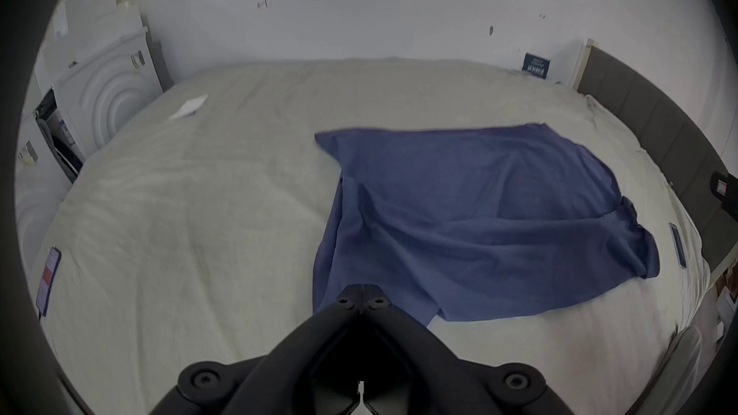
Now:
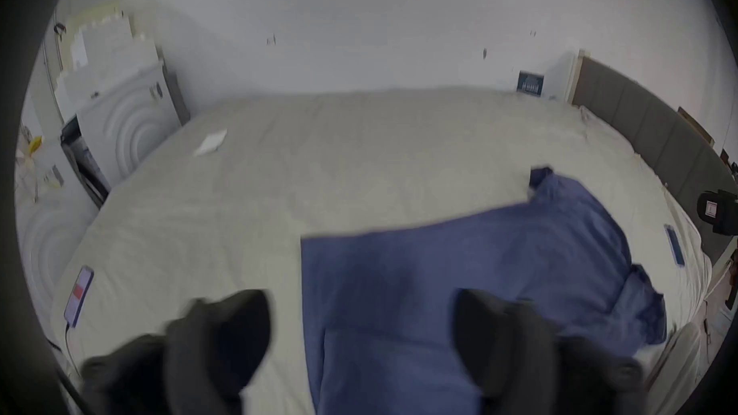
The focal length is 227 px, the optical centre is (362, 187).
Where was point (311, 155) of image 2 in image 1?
[298, 117]
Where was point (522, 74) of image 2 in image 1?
[528, 56]
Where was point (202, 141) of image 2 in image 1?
[181, 106]
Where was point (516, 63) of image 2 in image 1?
[522, 44]
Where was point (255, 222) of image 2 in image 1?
[226, 190]
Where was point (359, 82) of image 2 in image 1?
[354, 49]
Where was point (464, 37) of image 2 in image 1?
[470, 11]
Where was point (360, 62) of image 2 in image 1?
[357, 29]
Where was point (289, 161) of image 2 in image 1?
[272, 123]
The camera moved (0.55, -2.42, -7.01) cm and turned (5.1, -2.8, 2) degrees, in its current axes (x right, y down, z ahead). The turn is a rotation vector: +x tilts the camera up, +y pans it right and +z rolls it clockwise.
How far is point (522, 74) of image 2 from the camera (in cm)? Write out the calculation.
In image 1: (528, 56)
Lens distortion: too large to triangulate
Estimated depth: about 87.6 cm
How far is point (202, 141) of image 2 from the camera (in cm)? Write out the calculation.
In image 1: (181, 106)
Lens distortion: too large to triangulate
Estimated depth: about 64.8 cm
